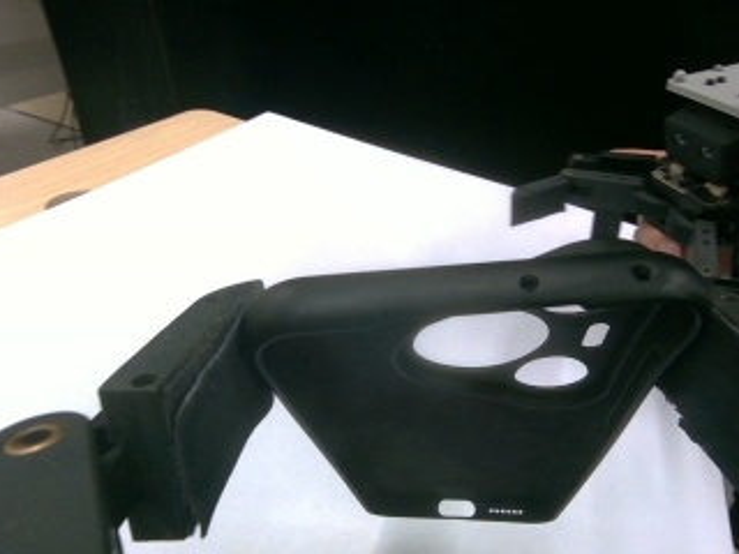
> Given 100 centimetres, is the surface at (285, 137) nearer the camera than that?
yes
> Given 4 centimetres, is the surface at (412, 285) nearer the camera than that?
no
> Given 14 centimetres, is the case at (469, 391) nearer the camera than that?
yes
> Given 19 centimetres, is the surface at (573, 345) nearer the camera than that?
yes
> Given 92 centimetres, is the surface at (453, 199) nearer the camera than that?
yes
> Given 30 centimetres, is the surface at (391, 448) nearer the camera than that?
yes
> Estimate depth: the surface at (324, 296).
approx. 8.1 centimetres
